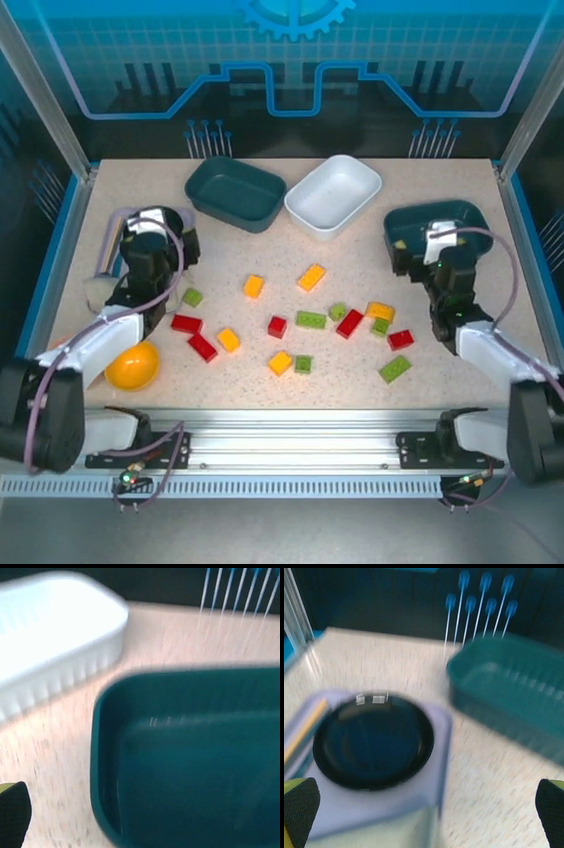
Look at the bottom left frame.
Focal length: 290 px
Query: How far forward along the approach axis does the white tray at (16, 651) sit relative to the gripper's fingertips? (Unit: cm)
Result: 28cm in the pointing direction.
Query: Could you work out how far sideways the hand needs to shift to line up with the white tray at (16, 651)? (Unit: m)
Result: Approximately 0.19m to the left.
